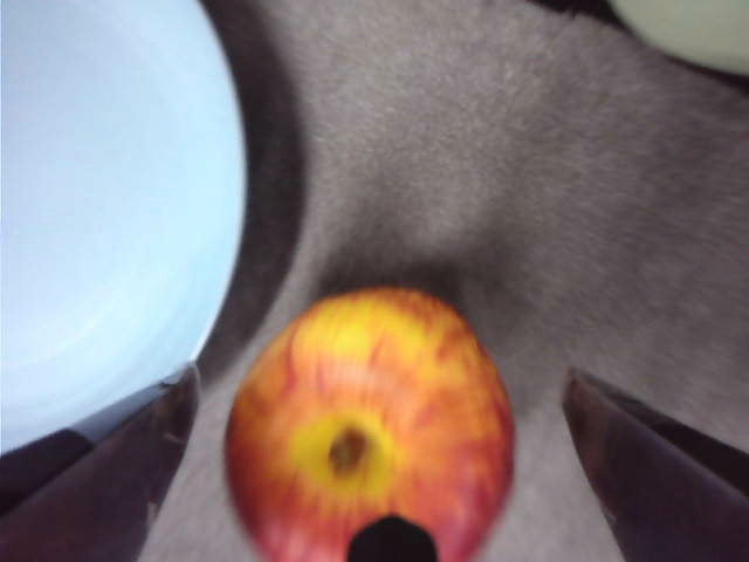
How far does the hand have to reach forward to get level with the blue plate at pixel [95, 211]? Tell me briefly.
Looks like 5.5 cm.
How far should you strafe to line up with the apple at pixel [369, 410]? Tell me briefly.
Probably 0.3 cm left.
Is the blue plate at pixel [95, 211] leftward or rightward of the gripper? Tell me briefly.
Left.
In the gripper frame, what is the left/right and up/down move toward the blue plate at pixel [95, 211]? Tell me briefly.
You'd move 9.4 cm left and 3.0 cm up.
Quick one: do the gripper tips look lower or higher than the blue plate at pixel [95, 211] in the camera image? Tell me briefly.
In the camera image, the gripper tips appear lower than the blue plate at pixel [95, 211].
